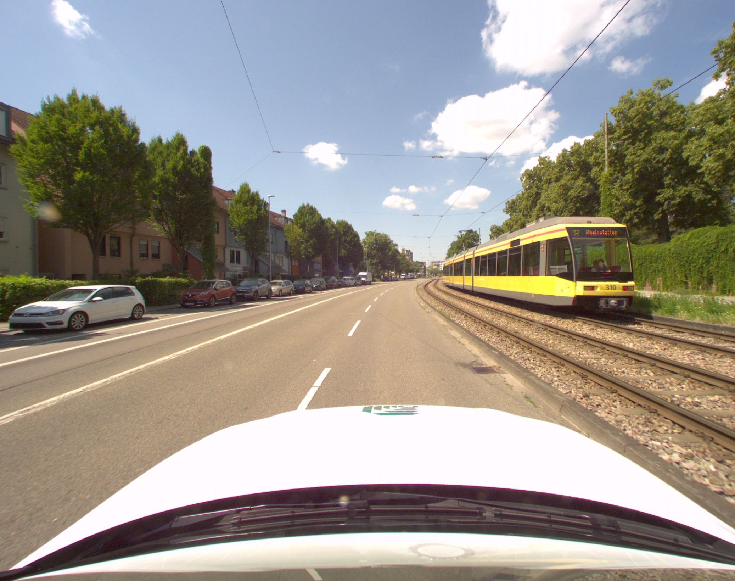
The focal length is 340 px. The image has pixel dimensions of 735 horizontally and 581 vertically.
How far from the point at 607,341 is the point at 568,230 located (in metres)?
4.41

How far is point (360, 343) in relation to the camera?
8027 mm

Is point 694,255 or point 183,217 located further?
point 183,217

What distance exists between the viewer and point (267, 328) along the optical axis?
10.4 meters

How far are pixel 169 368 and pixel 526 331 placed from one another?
826 cm

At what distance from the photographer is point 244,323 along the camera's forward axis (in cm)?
1191

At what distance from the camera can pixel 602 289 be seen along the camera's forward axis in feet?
31.7

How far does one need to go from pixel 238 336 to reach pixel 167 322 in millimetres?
6020

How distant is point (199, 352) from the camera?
23.7 feet

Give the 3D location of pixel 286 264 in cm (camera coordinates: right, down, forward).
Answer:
(-1203, -398, 5239)

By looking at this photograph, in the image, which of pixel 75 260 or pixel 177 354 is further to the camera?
pixel 75 260

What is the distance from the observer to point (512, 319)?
11.5 metres

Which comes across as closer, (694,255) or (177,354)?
(177,354)

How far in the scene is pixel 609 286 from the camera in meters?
9.55

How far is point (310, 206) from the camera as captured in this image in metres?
54.7

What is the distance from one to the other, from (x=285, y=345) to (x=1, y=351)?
6971 millimetres

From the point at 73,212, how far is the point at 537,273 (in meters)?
21.5

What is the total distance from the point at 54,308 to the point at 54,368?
6655 millimetres

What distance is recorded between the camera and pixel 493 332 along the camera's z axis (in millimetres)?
8909

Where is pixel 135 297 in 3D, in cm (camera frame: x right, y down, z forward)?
(-938, 26, 1450)

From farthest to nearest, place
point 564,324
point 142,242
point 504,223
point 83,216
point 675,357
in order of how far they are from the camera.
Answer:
point 504,223, point 142,242, point 83,216, point 564,324, point 675,357

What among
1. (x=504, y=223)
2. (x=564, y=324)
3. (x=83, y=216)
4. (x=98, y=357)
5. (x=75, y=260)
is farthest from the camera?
(x=504, y=223)

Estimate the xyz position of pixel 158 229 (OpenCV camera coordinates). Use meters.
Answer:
(-16.99, -5.00, 28.91)
